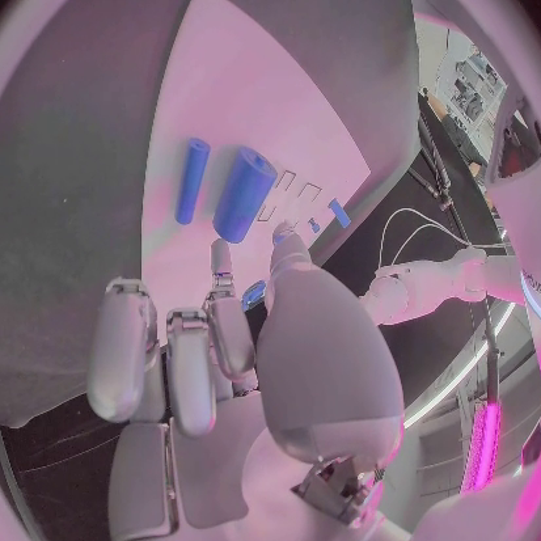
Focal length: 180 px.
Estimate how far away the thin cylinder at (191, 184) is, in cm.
10.4
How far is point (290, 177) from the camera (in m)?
0.158
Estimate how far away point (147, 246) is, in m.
0.131
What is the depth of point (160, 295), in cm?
19.6
